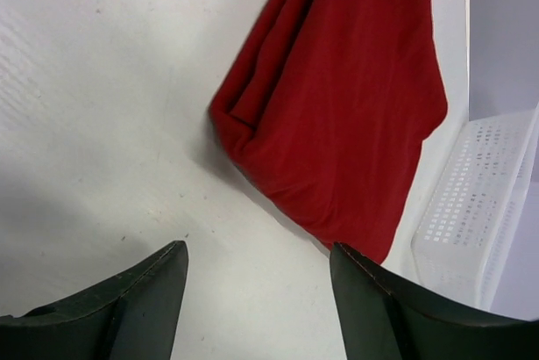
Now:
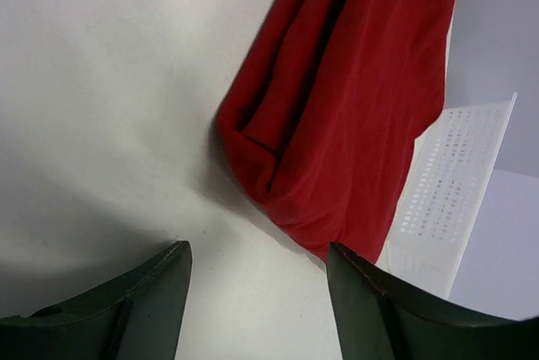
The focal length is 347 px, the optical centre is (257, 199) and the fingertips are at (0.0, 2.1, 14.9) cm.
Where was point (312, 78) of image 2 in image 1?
[283, 70]
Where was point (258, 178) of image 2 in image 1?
[236, 144]
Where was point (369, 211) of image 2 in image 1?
[363, 196]
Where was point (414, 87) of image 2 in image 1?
[410, 90]
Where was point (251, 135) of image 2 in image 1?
[235, 115]
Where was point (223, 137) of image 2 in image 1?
[215, 118]
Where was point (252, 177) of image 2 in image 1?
[232, 144]
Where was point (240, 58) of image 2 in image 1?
[230, 60]
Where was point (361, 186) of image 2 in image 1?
[352, 172]
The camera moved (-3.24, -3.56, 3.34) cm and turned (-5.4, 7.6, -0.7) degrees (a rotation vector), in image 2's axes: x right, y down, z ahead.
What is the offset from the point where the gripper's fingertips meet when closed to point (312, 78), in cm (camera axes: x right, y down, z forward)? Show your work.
In image 1: (283, 70)
Lens distortion: small
Corrected for the turn = (283, 70) rotated by (5.4, -7.6, 0.7) degrees = (239, 32)
Shift in x = 239 - 312 = -73 px
Pixels from centre = 239 - 257 = -18 px
Depth = (focal length × move right - pixels from centre × move ahead) / shift = (347 × (-3.24) - (-18) × 3.34) / (-73) = (-1124.28 - (-60.12)) / (-73) = -1064.16 / (-73) = 14.6 cm
Right of the camera = (x - centre x) × depth / focal length = (312 - 257) × 14.6 / 347 = 2.3 cm
Down from the camera = (y - centre y) × depth / focal length = (78 - 199) × 14.6 / 347 = -5.1 cm
Offset = (right, down, depth) - fingertips = (2.3, -5.1, 14.6) - (0.0, 2.1, 14.9) = (2.3, -7.2, -0.3) cm
Would the fingertips close on that exact spot? no
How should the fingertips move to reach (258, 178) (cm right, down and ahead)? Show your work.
In image 1: (236, 144)
Lens distortion: small
Corrected for the turn = (236, 144) rotated by (5.4, -7.6, 0.7) degrees = (189, 108)
Shift in y = 108 - 178 = -70 px
Pixels from centre = 108 - 199 = -91 px
Depth = (focal length × move down - pixels from centre × move ahead) / shift = (347 × (-3.56) - (-91) × 3.34) / (-70) = (-1235.32 - (-303.94)) / (-70) = -931.38 / (-70) = 13.3 cm
Right of the camera = (x - centre x) × depth / focal length = (258 - 257) × 13.3 / 347 = 0.0 cm
Down from the camera = (y - centre y) × depth / focal length = (178 - 199) × 13.3 / 347 = -0.8 cm
Offset = (right, down, depth) - fingertips = (0.0, -0.8, 13.3) - (0.0, 2.1, 14.9) = (0.0, -2.9, -1.6) cm
Would the fingertips close on that exact spot? no
